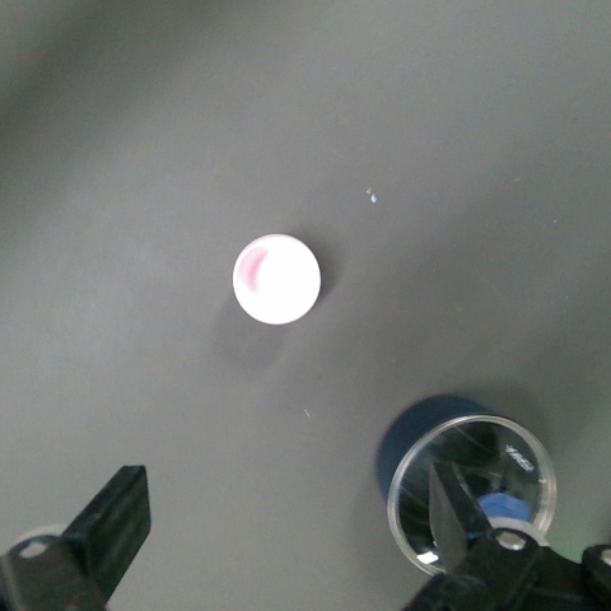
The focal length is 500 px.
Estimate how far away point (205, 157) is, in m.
0.49
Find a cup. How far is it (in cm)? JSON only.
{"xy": [278, 280], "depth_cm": 48.3}
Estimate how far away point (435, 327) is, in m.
0.54
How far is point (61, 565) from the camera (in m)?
0.10
